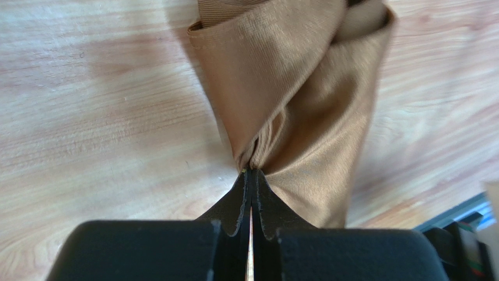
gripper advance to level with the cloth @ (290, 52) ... 3.3 centimetres.
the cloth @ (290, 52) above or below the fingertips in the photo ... Above.
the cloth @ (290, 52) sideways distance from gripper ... 1.9 centimetres to the right.
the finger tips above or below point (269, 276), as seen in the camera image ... Above.
